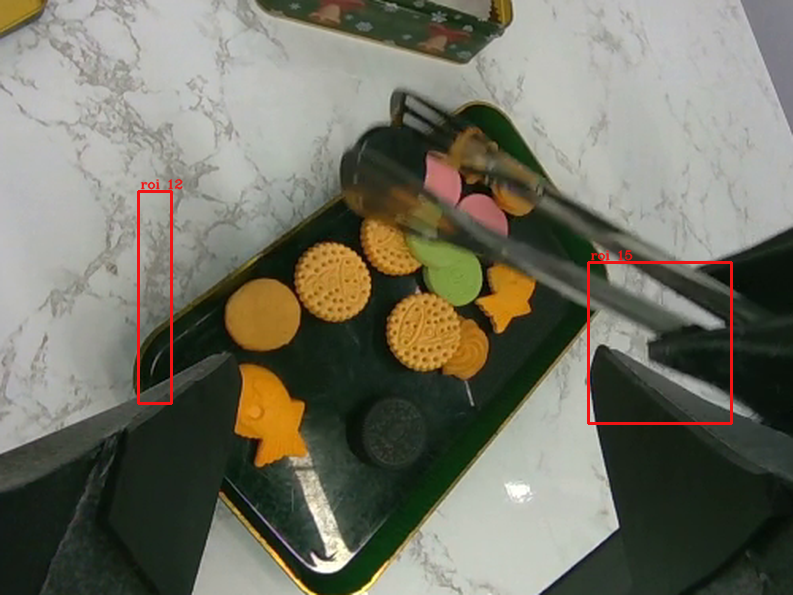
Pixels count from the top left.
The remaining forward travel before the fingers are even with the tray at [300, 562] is 21 mm.
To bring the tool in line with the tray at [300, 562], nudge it left.
